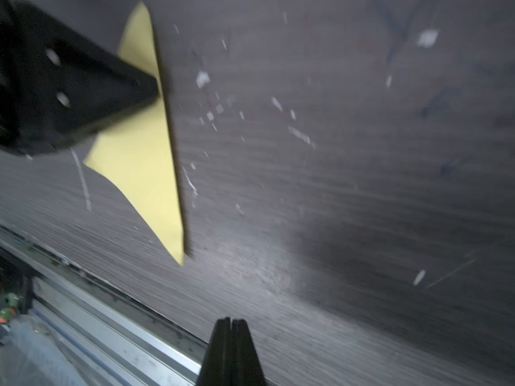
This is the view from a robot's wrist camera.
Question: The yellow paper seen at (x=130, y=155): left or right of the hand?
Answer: Left

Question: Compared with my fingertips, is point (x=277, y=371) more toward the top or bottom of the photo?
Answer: Bottom

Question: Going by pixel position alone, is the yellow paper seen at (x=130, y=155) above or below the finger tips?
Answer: Above

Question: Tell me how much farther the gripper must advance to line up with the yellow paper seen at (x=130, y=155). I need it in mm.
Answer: 132 mm

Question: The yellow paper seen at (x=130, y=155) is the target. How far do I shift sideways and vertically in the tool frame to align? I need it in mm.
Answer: 96 mm to the left, then 34 mm up

